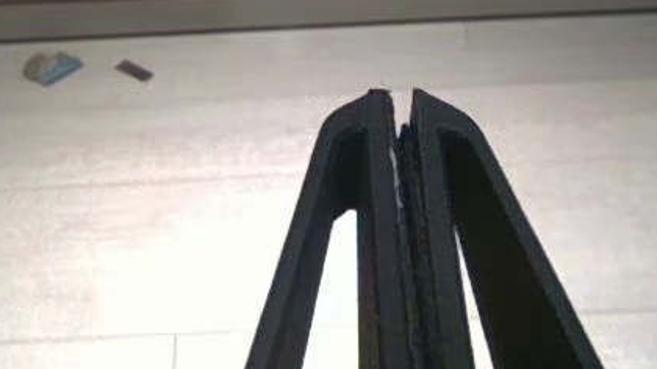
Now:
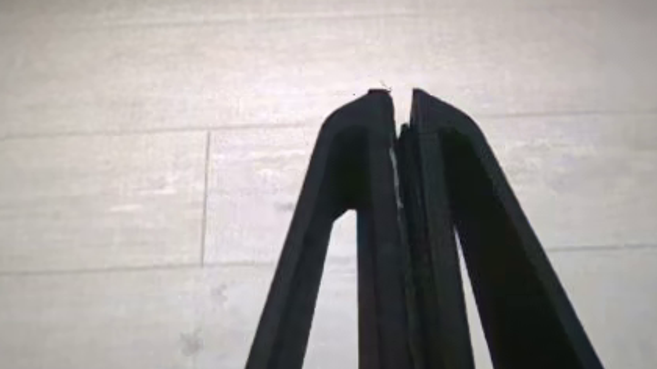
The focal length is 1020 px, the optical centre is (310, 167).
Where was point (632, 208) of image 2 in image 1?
out of view
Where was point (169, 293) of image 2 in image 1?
out of view
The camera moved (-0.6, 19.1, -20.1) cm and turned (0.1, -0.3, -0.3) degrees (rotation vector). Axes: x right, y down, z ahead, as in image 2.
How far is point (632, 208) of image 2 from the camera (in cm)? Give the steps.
In image 1: out of view, so can't triangulate
Depth by eye ≈ 102.0 cm
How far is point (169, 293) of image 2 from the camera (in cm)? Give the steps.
In image 1: out of view, so can't triangulate
Depth by eye ≈ 95.8 cm
